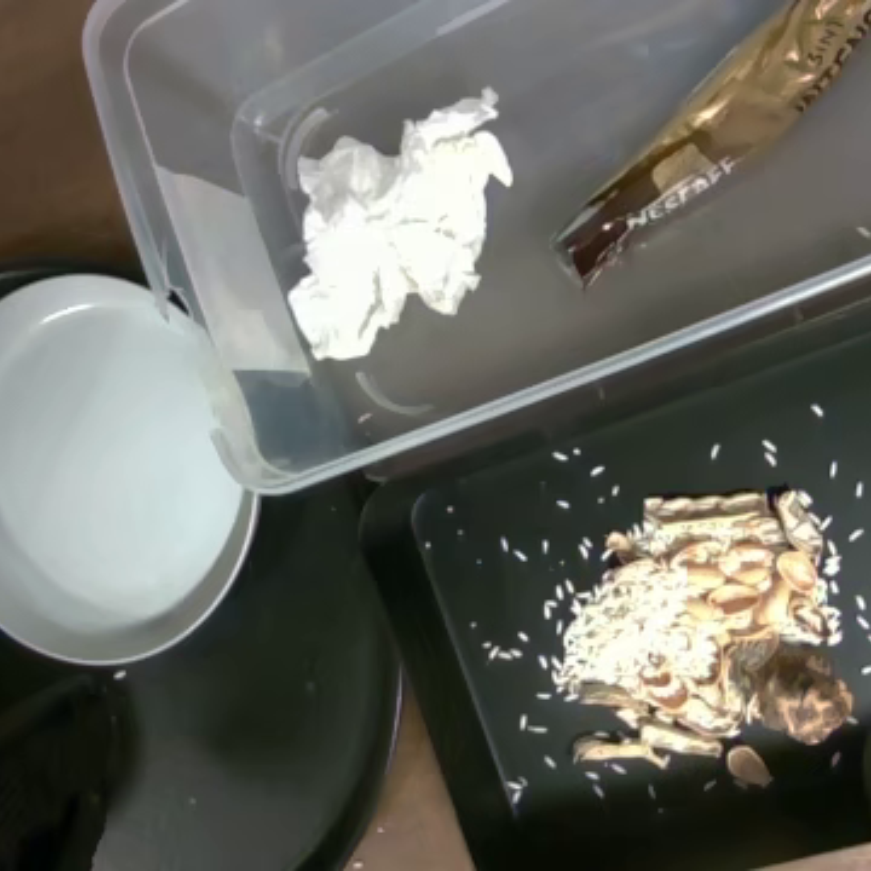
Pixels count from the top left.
[request] How far apart sideways are the gripper tips and the pale plate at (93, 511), and in what direction? [millimetres] Use signs: + is right.
[reply] -201
[request] Looking down the gripper's axis, how far ahead of the tips is the pale plate? [millimetres]
[reply] 270
